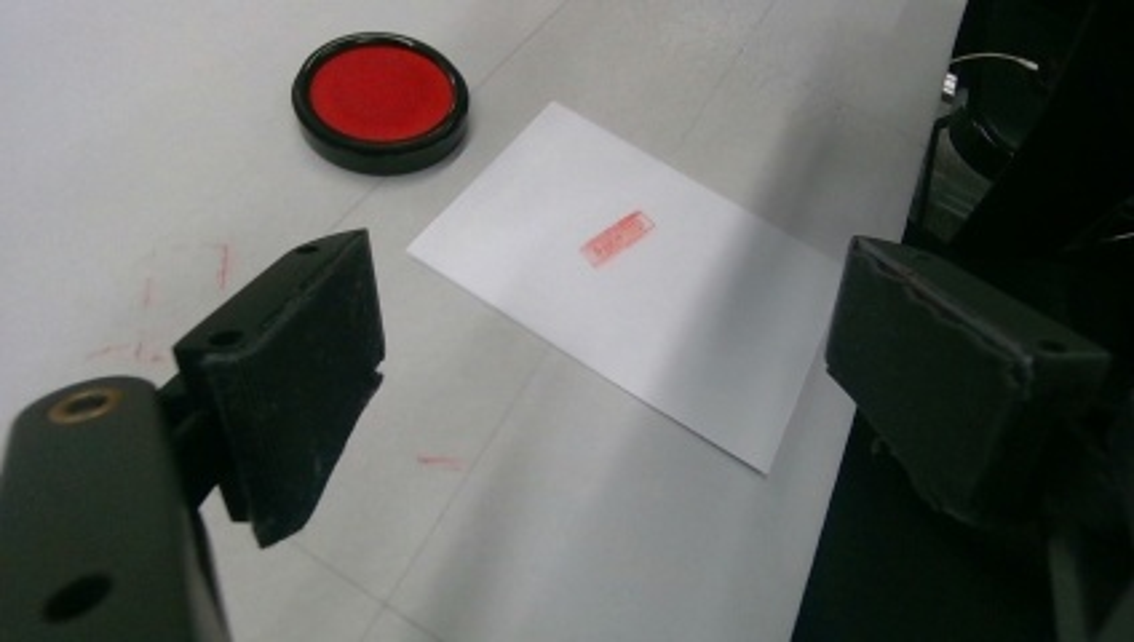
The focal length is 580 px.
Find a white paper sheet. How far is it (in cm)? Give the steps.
Location: (648, 274)
Endpoints: (480, 176), (806, 372)
Size in the image = √((806 - 480)² + (372 - 176)²) = 380 px
Actual size ≈ 14.9 cm
Depth = focal length · actual size / size in the image = 580 · 14.9 / 380 = 22.7 cm
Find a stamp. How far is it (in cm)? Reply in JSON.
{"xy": [632, 228], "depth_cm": 23.7}
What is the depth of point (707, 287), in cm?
22.9
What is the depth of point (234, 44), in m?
0.250
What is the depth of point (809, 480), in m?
0.198
